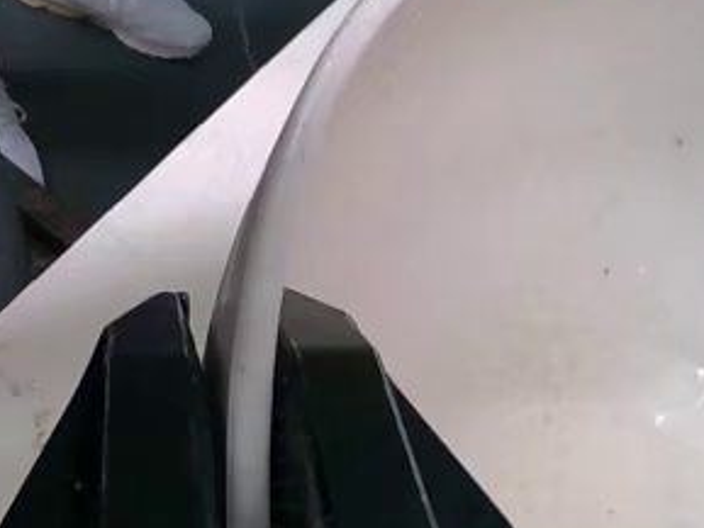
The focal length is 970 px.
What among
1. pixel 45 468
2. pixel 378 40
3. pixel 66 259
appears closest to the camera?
pixel 45 468

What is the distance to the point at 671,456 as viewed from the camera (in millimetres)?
151

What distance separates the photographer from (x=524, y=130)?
133 mm

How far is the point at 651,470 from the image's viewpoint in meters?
0.149

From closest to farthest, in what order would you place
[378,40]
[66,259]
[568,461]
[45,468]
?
[45,468], [378,40], [568,461], [66,259]

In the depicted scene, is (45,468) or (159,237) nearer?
(45,468)

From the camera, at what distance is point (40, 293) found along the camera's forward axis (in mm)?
257

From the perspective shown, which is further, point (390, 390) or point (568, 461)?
point (568, 461)

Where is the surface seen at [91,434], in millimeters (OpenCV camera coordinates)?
(-19, 13, 70)

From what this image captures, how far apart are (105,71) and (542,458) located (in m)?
1.020

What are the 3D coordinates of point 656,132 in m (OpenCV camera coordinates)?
(0.041, -0.018, 0.142)

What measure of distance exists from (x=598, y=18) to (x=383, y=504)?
7.8 centimetres

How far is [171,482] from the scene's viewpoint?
6.4cm

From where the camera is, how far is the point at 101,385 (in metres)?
0.072

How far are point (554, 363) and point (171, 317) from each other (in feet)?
0.260

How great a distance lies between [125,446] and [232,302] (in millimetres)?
15

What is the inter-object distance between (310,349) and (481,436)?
0.066 meters

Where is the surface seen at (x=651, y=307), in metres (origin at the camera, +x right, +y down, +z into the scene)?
(0.044, 0.006, 0.153)

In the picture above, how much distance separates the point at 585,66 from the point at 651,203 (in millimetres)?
28

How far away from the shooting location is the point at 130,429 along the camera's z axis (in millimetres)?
67

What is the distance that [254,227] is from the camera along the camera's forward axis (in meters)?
0.076

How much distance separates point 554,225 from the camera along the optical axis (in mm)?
143

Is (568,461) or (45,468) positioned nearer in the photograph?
(45,468)
